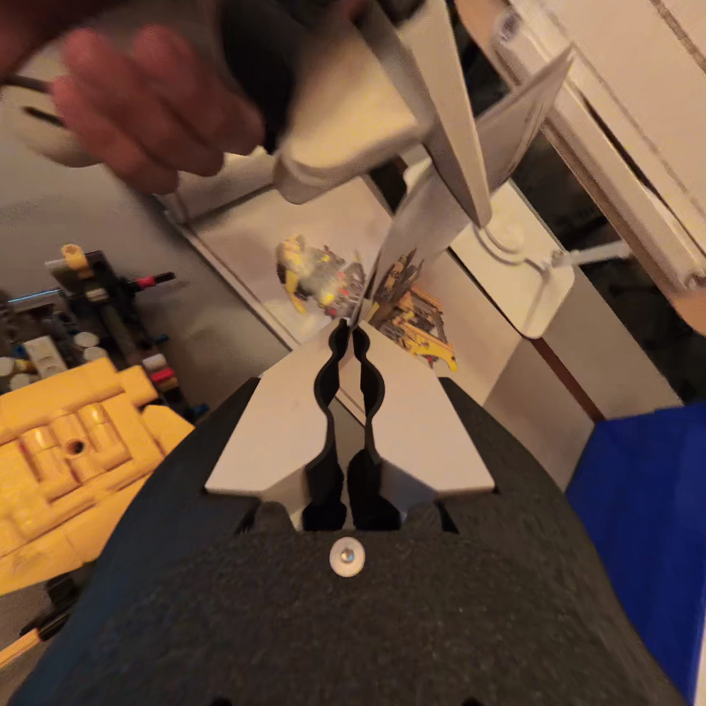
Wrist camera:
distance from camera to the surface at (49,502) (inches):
3.8
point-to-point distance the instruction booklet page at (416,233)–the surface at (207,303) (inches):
5.6
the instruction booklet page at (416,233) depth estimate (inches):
5.3
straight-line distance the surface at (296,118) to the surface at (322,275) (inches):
5.7
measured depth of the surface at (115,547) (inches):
2.1
